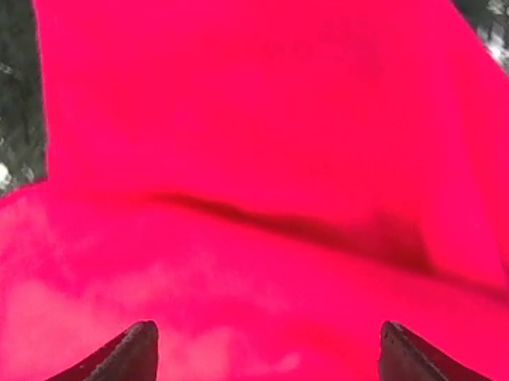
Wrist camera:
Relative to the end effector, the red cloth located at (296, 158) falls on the right.
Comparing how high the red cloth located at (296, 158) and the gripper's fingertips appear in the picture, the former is higher.
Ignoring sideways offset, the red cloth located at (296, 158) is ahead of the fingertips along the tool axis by 70 millimetres.
